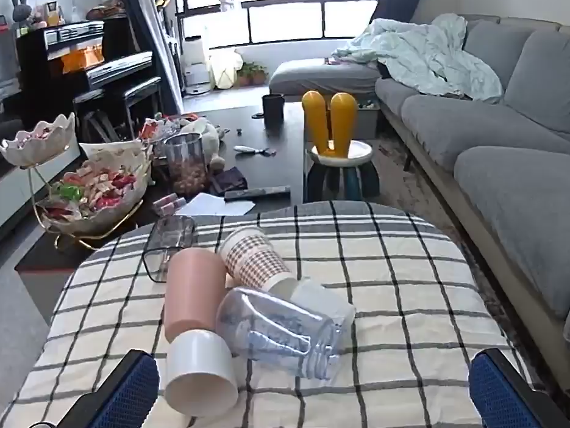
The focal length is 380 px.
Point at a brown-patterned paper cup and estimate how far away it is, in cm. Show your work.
Location: (248, 253)
Edge pixels: (234, 280), (276, 250)
Apparent size = √((276 - 234)² + (280 - 250)²) = 52 px
Actual size ≈ 6.1 cm
Distance = focal length · actual size / apparent size = 380 · 6.1 / 52 = 44.6 cm
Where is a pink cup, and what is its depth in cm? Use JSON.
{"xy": [197, 273], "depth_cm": 41.1}
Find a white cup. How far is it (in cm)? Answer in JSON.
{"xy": [201, 380], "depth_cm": 30.1}
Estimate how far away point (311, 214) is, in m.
0.62
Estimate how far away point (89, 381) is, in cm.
35.1
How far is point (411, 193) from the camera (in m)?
1.74
